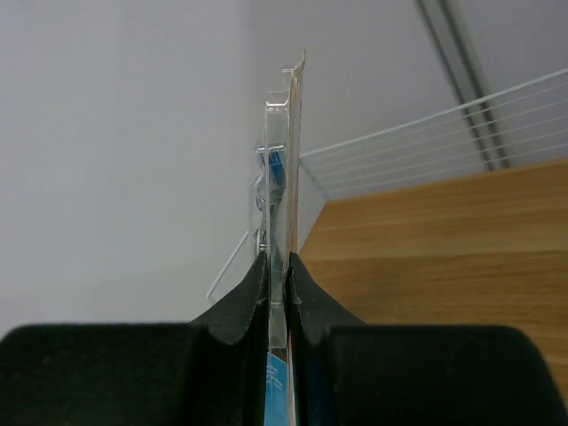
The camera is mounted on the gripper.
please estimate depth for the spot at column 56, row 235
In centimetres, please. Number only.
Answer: 44
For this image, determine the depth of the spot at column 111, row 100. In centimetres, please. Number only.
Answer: 39
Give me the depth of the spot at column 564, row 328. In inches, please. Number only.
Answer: 7
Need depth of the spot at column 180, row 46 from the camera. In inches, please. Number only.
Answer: 15
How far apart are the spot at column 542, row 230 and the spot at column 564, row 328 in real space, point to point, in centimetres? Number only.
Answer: 7
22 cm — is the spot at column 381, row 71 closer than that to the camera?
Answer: No.
